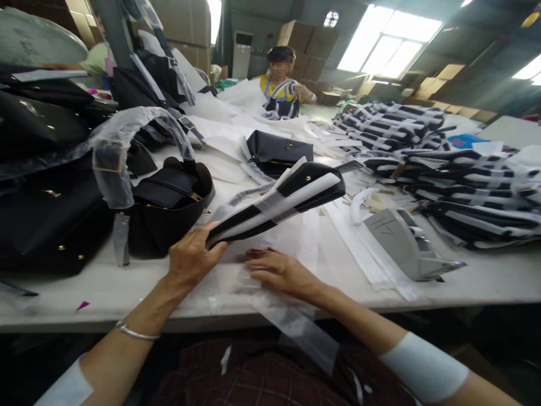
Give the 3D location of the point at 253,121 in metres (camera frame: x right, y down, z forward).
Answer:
(-0.088, -0.548, 0.844)

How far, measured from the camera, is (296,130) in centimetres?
100.9

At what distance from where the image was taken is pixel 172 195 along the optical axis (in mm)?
335

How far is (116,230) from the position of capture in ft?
0.843

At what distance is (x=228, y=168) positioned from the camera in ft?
2.002

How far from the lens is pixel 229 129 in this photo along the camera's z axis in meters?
0.709

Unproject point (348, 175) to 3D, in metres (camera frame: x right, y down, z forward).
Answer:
(0.332, -0.160, 0.784)

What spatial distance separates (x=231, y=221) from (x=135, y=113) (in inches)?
9.79

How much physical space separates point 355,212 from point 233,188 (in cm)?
40.3

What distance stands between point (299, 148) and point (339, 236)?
0.448 metres

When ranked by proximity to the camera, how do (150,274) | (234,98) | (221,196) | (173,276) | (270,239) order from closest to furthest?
(173,276) → (150,274) → (270,239) → (221,196) → (234,98)

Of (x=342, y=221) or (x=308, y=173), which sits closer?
(x=308, y=173)

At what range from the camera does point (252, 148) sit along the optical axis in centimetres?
60.5

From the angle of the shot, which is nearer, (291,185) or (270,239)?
(291,185)

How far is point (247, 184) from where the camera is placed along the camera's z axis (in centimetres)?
58.2

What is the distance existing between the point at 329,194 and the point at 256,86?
959 mm

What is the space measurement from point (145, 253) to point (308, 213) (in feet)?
1.454

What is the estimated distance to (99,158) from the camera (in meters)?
0.170

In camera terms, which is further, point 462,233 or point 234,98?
point 234,98

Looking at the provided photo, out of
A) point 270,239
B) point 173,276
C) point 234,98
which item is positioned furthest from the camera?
point 234,98

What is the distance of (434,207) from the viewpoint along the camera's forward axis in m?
0.654

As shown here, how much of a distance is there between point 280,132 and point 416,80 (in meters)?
9.194

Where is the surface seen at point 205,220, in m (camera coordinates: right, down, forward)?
(-0.164, 0.058, 0.423)
